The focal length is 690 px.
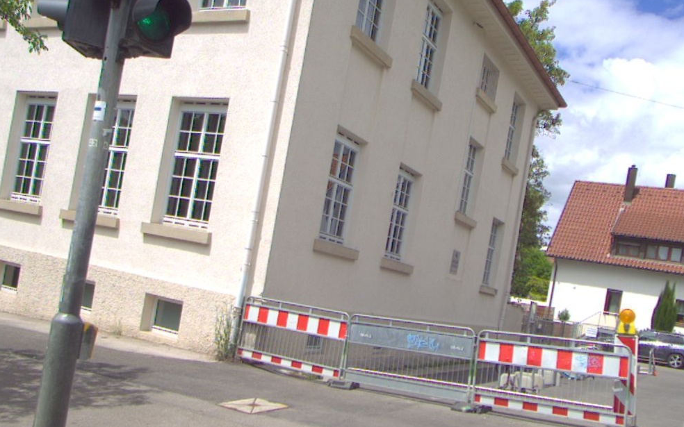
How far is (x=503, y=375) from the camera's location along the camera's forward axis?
1596 centimetres

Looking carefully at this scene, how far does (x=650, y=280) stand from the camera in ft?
123

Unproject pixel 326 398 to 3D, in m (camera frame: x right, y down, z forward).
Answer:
(-0.21, 2.38, 8.95)

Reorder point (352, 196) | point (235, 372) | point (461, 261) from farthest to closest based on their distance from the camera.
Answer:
point (461, 261)
point (352, 196)
point (235, 372)

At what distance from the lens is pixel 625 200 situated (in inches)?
1652

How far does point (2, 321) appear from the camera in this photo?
13.2 m

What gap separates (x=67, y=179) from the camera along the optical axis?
14699 mm

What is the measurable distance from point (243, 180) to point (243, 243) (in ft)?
3.61

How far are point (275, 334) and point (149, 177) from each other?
161 inches

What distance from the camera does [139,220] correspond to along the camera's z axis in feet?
44.3

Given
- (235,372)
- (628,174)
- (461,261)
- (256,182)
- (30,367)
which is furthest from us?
(628,174)

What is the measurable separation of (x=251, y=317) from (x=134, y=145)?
4.50 metres

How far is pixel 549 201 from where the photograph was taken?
34.2 metres

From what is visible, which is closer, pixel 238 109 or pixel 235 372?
pixel 235 372

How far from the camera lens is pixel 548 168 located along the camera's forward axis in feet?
100.0

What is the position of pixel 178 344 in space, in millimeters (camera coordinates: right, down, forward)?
(-3008, 2309, 12440)

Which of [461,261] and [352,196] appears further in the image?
[461,261]

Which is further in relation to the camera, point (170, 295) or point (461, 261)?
point (461, 261)

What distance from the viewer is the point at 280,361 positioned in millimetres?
11294

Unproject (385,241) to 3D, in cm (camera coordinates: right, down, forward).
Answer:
(97, 63, 1553)

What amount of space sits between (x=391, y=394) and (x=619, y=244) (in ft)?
104

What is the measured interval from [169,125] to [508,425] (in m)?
8.51

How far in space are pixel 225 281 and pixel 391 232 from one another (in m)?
5.04
